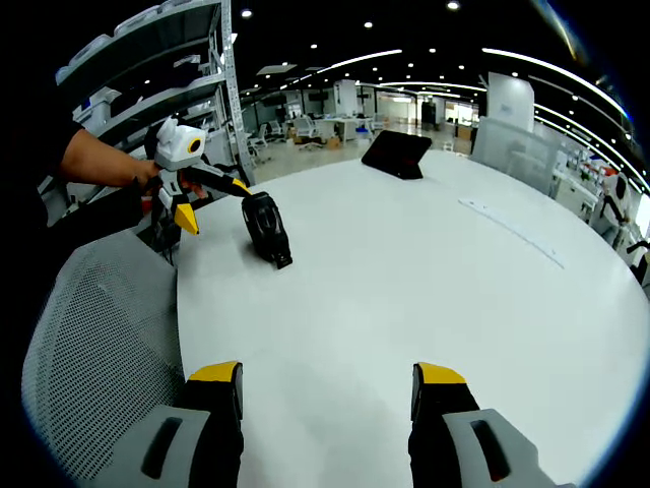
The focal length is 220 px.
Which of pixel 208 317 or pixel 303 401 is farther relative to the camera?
pixel 208 317

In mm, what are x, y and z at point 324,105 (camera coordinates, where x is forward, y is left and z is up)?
(4767, 105, 4140)

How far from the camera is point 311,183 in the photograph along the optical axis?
1.789 ft

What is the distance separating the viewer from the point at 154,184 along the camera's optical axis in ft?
0.802

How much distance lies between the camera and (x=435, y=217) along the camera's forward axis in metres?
0.360

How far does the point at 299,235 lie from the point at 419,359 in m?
0.261

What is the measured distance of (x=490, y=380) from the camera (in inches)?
5.36

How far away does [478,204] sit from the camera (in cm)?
39.3

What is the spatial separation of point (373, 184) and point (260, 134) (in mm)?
4955

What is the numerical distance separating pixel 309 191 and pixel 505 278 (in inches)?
17.46

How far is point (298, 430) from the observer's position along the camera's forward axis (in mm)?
132

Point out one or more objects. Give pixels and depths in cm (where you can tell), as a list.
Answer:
- tape measure [266, 230]: 28.9 cm
- mesh chair [96, 356]

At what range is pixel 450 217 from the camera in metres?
0.358

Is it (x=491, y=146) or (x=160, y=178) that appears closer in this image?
(x=160, y=178)

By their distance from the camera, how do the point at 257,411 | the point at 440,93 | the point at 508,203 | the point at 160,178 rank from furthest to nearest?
the point at 440,93
the point at 508,203
the point at 160,178
the point at 257,411

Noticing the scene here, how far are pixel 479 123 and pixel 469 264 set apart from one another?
44.76 inches

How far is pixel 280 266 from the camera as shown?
0.958 ft

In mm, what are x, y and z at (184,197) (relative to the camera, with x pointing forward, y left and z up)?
(240, 198, 83)
